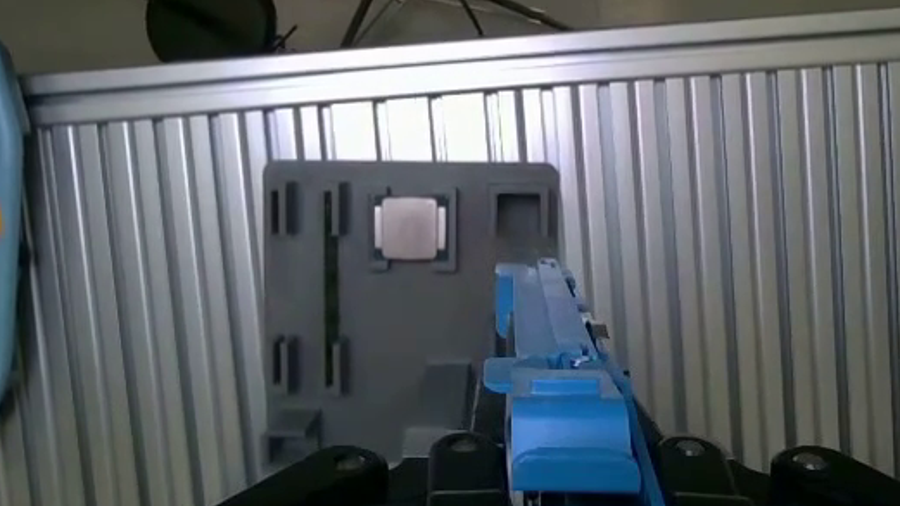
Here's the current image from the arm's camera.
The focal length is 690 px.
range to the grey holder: 47.9 cm.
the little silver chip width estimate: 5.0 cm.
